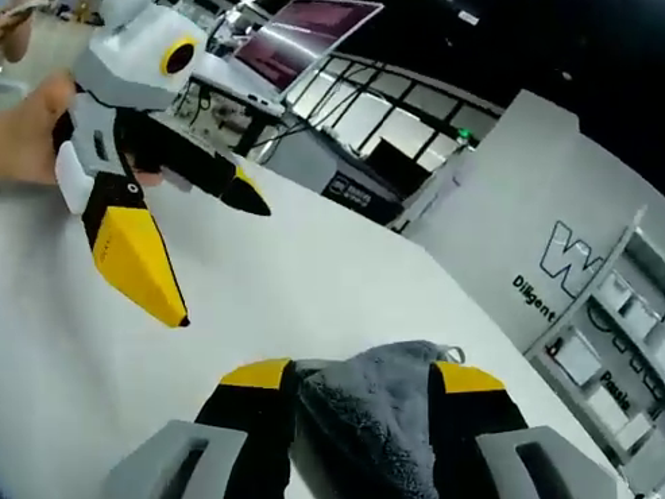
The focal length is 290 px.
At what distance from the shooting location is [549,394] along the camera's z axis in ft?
1.974

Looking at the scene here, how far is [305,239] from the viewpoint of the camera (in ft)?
1.425

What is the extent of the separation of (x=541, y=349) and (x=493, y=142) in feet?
6.580

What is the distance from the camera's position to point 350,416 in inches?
5.56

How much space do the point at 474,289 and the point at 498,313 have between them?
0.338 meters

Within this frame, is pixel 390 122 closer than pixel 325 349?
No

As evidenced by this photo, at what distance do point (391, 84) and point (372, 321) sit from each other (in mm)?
5127

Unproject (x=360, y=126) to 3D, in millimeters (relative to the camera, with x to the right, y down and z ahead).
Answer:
(474, -2167, 4684)

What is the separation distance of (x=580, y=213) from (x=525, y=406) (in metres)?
2.400

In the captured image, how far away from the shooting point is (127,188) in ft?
0.347

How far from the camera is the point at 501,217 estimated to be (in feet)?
7.621

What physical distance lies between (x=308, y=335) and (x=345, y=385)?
10.3 cm

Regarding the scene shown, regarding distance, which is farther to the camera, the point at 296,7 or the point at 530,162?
the point at 530,162

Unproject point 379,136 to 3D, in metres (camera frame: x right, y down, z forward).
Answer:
(0.750, -1.829, 4.351)

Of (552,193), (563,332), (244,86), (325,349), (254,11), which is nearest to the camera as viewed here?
(325,349)

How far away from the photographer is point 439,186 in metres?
2.453

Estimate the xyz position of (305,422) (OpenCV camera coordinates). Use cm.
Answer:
(-2.0, 11.4, 16.3)

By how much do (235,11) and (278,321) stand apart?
6.422 meters

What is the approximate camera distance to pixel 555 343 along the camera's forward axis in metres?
1.635

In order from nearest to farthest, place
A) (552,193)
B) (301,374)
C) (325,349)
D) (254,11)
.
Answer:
(301,374) → (325,349) → (552,193) → (254,11)

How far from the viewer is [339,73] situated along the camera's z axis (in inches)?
209.66

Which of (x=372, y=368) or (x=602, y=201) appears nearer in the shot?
(x=372, y=368)

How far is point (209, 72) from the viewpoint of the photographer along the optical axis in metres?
0.330
